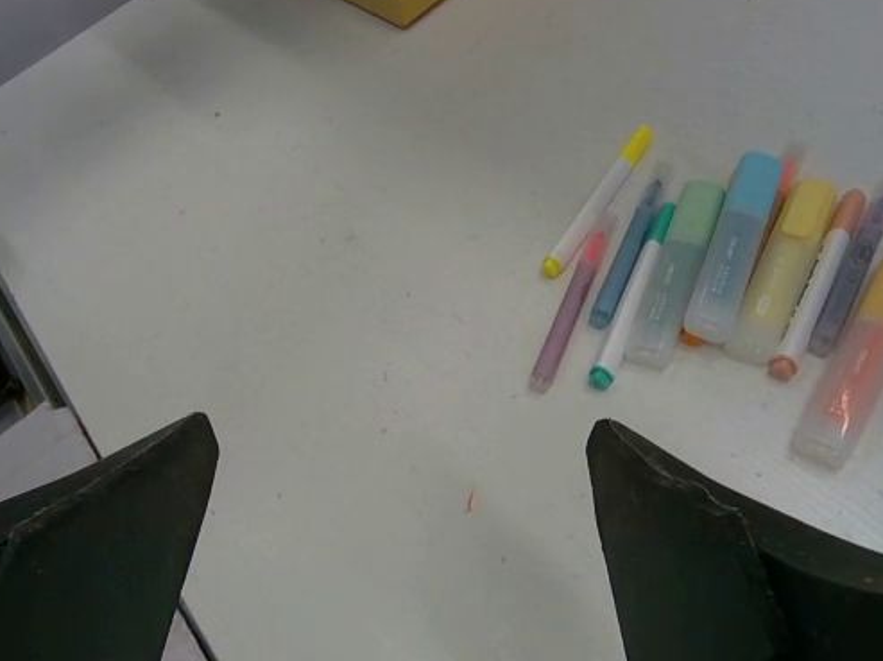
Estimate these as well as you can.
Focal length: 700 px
Input: I'd like the distance from the camera to the yellow pen @ (794, 246). (Unit: mm)
Output: ~363 millimetres
Input: Find the depth of the orange-capped highlighter @ (846, 398). (Unit: mm)
Output: ~318 millimetres
Input: From the camera, how far is the blue highlighter @ (618, 274) in mm?
Output: ~387 millimetres
Input: Would you mind estimating how wide the yellow pen @ (794, 246) is in mm?
Output: ~24 millimetres
